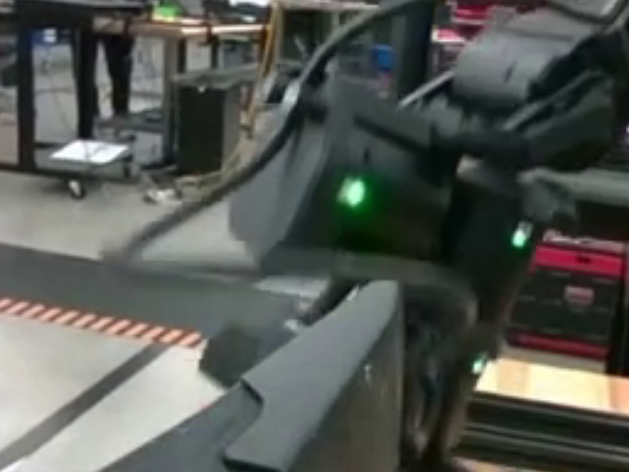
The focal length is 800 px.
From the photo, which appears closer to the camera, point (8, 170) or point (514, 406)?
point (514, 406)

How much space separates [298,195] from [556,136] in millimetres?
105

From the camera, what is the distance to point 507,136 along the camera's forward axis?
1.007 feet

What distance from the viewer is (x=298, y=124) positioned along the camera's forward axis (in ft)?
1.029

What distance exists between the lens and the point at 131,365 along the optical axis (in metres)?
2.587

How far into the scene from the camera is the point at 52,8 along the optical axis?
4.015 meters

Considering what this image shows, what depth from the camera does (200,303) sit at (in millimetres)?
3043

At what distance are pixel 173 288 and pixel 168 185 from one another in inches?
52.66

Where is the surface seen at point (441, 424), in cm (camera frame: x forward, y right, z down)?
(33.9, 5.4, 7.9)

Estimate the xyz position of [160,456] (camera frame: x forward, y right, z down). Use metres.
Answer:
(0.066, -0.011, 0.017)

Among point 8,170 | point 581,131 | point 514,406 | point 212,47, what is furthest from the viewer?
point 212,47

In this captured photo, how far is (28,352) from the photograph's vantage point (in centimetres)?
265.3

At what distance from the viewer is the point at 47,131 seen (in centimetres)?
480.8

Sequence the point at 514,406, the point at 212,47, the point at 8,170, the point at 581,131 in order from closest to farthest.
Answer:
the point at 581,131 → the point at 514,406 → the point at 8,170 → the point at 212,47

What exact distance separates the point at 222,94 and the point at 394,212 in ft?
13.714

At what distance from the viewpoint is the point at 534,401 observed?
0.657 m

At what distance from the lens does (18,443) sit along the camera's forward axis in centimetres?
218.4

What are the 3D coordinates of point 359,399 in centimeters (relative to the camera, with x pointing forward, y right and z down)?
(8.0, 0.5, 1.6)

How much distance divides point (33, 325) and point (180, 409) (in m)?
0.753

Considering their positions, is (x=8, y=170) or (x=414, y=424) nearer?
(x=414, y=424)

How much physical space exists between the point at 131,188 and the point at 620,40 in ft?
13.805

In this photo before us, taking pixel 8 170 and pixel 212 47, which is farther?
pixel 212 47

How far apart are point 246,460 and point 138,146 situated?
4831 millimetres
